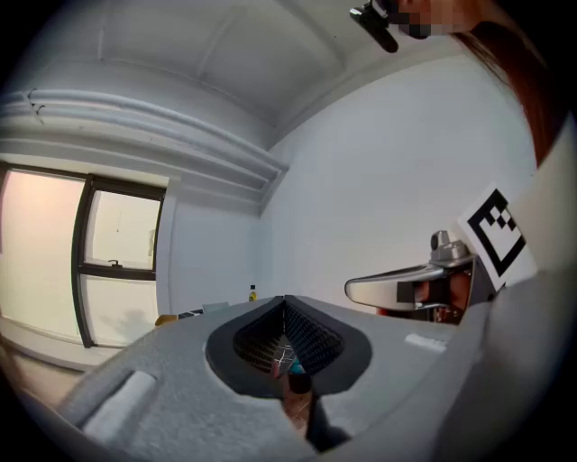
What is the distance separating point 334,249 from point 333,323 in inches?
35.91

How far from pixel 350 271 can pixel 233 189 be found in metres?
1.43

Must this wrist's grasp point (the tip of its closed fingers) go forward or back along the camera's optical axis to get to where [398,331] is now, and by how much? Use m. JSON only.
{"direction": "back", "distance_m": 0.063}

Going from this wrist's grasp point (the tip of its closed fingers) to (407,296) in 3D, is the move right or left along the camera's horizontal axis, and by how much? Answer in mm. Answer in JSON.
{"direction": "right", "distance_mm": 94}

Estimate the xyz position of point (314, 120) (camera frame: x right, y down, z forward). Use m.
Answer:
(0.287, -1.185, 1.229)

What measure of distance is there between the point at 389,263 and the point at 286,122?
2054 mm

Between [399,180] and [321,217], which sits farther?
[321,217]

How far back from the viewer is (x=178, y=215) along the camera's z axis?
1055mm

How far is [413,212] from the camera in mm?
586

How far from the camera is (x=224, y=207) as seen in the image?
4.545 ft

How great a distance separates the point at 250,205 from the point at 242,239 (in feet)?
1.42

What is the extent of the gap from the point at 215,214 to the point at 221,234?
216 mm

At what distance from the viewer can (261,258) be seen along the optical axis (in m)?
1.52

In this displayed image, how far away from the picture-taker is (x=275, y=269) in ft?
4.38

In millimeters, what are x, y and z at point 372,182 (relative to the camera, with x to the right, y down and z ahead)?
(550, -304, 772)

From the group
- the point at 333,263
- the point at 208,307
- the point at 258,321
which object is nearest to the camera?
the point at 258,321

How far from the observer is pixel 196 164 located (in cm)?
117.6

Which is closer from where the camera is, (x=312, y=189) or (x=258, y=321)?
(x=258, y=321)

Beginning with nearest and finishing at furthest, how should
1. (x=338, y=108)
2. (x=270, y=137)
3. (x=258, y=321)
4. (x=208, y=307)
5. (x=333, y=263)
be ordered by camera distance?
(x=258, y=321) < (x=208, y=307) < (x=333, y=263) < (x=338, y=108) < (x=270, y=137)

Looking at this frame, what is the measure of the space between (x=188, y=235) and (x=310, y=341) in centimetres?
138.5

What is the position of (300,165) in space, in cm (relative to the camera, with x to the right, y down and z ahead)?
(12.9, -64.1, 128.0)

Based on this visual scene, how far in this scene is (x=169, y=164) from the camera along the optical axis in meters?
0.99

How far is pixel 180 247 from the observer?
1035 millimetres

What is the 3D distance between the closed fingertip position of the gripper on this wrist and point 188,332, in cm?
8.4

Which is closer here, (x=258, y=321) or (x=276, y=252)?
(x=258, y=321)

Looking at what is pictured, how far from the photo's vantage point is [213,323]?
0.198 feet

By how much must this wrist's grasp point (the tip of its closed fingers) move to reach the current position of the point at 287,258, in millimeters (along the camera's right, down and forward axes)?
(-13, 215, 1136)
